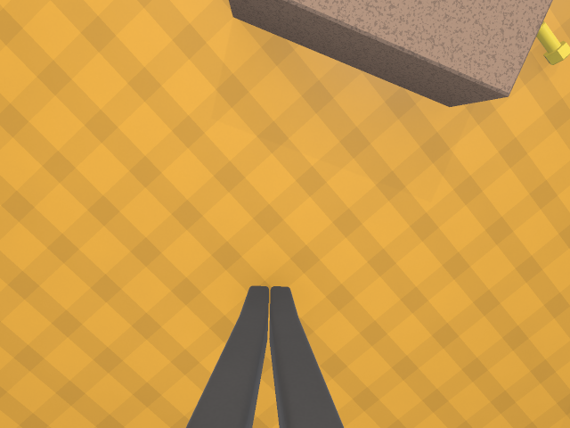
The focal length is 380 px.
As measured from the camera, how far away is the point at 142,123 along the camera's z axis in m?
0.15

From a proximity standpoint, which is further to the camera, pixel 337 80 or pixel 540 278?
pixel 540 278

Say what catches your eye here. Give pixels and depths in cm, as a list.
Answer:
- bolt (552, 45): 15.1 cm

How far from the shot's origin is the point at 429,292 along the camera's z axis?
17.5 cm

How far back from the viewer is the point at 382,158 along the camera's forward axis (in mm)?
162

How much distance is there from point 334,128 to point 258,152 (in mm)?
33

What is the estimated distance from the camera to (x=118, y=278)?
16.6 centimetres

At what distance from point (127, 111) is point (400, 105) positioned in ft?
0.37

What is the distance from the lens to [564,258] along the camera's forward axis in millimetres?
175

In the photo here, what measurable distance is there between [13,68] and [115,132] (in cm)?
4.4

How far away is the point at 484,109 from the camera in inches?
6.31

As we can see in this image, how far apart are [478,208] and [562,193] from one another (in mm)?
39

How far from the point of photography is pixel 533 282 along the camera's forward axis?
0.581 feet

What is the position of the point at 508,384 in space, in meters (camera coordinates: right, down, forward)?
(0.111, 0.085, 0.187)

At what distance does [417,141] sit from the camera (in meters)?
0.16

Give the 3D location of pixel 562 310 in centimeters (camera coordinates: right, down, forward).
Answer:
(13.3, 4.6, 18.1)
